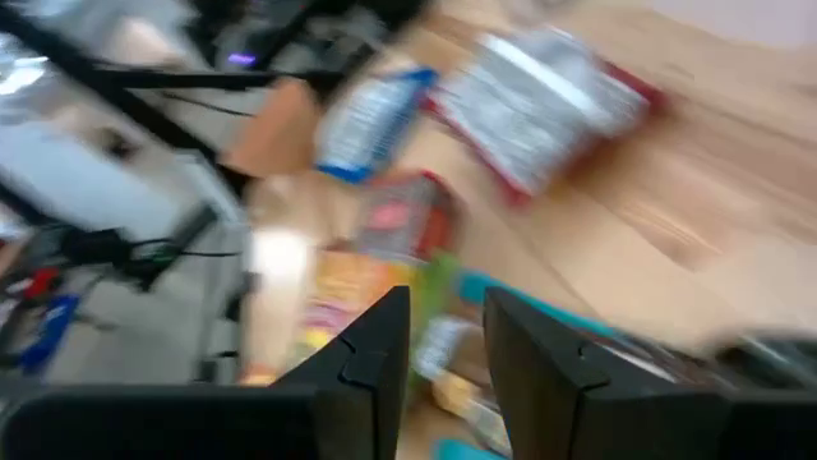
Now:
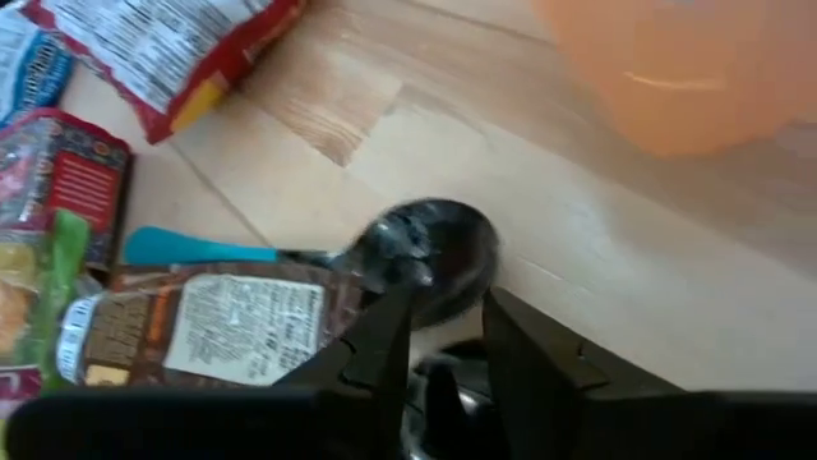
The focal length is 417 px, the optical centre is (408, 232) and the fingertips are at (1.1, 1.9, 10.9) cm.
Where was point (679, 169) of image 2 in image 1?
out of view
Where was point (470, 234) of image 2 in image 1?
out of view
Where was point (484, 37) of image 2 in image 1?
out of view
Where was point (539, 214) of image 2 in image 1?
out of view
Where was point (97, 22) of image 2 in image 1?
[483, 118]
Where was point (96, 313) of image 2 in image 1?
[464, 338]
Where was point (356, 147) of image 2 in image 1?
[706, 257]
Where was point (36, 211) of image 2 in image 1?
[419, 245]
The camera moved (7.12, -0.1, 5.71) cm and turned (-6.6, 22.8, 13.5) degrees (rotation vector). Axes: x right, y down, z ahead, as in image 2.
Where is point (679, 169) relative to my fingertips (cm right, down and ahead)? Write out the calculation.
Match in image 1: out of view, so can't triangulate
Depth ≈ 11.5 cm
Right of the camera = (x - centre x) * depth / focal length = (679 - 408) * 11.5 / 417 = 7.5 cm
Down from the camera = (y - centre y) * depth / focal length = (169 - 232) * 11.5 / 417 = -1.7 cm
From the fingertips = (right, down, depth) - fingertips = (7.5, -1.7, 11.5) - (1.1, 1.9, 10.9) = (6.4, -3.6, 0.6) cm
Between the fingers? no
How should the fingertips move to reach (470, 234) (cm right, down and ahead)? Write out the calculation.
Match in image 1: out of view, so can't triangulate
Depth ≈ 11.8 cm
Right of the camera = (x - centre x) * depth / focal length = (470 - 408) * 11.8 / 417 = 1.8 cm
Down from the camera = (y - centre y) * depth / focal length = (234 - 232) * 11.8 / 417 = 0.1 cm
From the fingertips = (right, down, depth) - fingertips = (1.8, 0.1, 11.8) - (1.1, 1.9, 10.9) = (0.7, -1.8, 0.9) cm
Between the fingers? maybe
